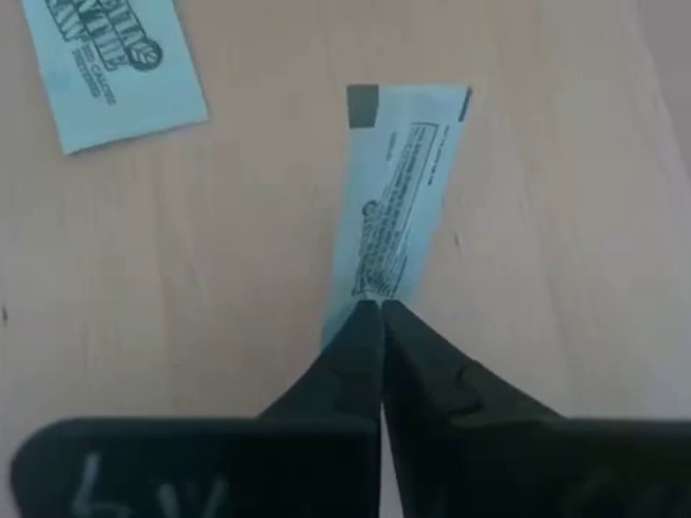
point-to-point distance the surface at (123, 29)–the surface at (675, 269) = 153 mm
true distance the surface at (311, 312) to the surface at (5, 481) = 73 mm
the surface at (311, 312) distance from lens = 109 mm
